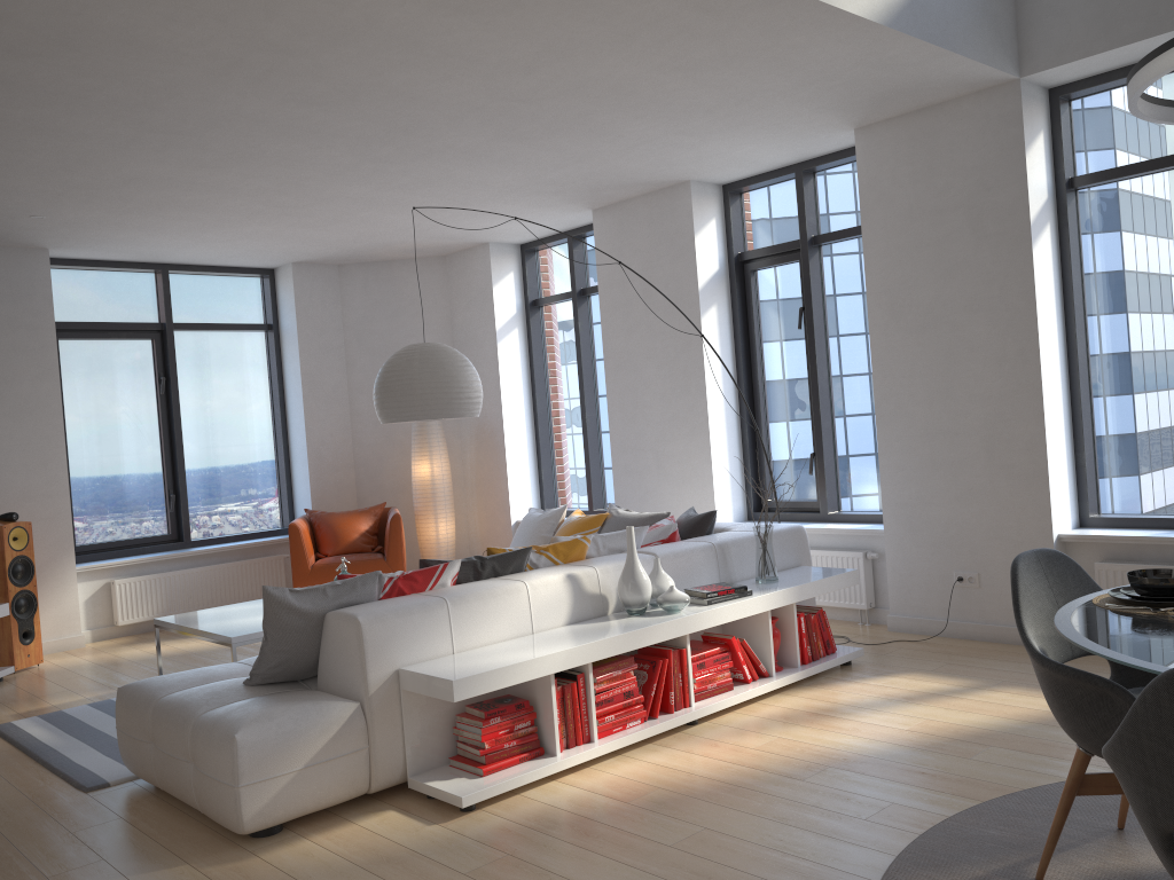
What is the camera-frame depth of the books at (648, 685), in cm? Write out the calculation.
Edges: (642, 652), (648, 718)
Physical span across the line of sight ≈ 29.3 cm
Apparent span = √((648 - 642)² + (718 - 652)²) = 66 px
Focal length ≈ 1020 px
Distance = focal length · physical span / apparent span = 1020 · 29.3 / 66 = 452.8 cm
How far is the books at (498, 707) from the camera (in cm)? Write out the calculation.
Edges: (465, 713), (528, 700)
Physical span across the line of sight ≈ 25.4 cm
Apparent span = √((528 - 465)² + (713 - 700)²) = 64 px
Distance = focal length · physical span / apparent span = 1020 · 25.4 / 64 = 404.8 cm
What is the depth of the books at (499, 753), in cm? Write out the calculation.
Edges: (458, 751), (540, 747)
Physical span across the line of sight ≈ 32.3 cm
Apparent span = √((540 - 458)² + (751 - 747)²) = 82 px
Distance = focal length · physical span / apparent span = 1020 · 32.3 / 82 = 401.8 cm
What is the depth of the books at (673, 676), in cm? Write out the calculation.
Edges: (666, 647), (669, 713)
Physical span across the line of sight ≈ 29.7 cm
Apparent span = √((669 - 666)² + (713 - 647)²) = 66 px
Distance = focal length · physical span / apparent span = 1020 · 29.7 / 66 = 459.0 cm
